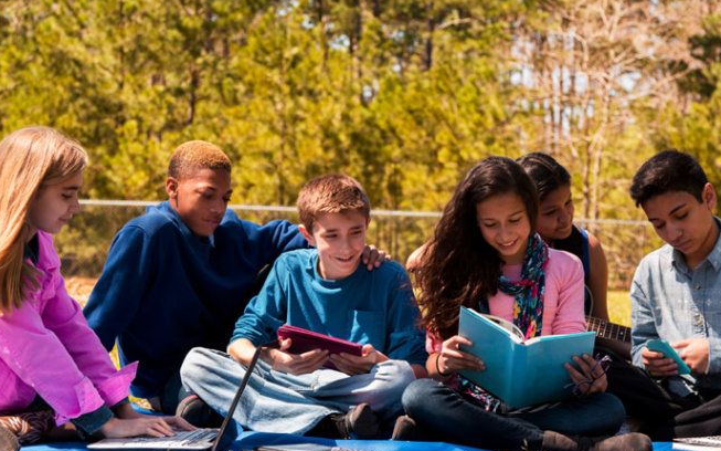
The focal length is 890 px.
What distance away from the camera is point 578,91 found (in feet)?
62.4

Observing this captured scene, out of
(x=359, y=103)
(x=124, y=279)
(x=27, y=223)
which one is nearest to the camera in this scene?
(x=27, y=223)

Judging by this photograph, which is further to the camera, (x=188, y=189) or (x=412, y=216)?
(x=412, y=216)

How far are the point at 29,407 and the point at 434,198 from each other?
12082mm

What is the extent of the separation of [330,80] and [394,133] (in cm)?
205

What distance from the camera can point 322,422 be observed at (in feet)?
12.1

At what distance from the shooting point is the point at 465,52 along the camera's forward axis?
65.4ft

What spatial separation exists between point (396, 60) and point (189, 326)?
908 inches

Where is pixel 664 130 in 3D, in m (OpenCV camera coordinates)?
(5.61, -1.74, 16.28)

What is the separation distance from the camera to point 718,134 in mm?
15908

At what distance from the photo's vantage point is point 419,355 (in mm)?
3818

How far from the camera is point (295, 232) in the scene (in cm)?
445

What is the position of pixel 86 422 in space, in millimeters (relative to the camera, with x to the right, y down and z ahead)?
(-1030, 742, 3353)

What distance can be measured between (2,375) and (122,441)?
51cm

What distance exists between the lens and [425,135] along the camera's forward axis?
16.6m

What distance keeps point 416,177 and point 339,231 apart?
1190 centimetres

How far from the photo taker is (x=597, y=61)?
1719cm

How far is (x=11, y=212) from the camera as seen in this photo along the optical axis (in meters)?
3.25

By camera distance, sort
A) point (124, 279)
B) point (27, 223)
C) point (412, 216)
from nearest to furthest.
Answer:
point (27, 223) < point (124, 279) < point (412, 216)

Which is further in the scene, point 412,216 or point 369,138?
point 369,138

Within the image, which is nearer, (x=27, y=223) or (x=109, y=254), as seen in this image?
(x=27, y=223)

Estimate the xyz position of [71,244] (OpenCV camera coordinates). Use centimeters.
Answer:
(-365, 24, 1123)

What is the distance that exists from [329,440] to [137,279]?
118cm
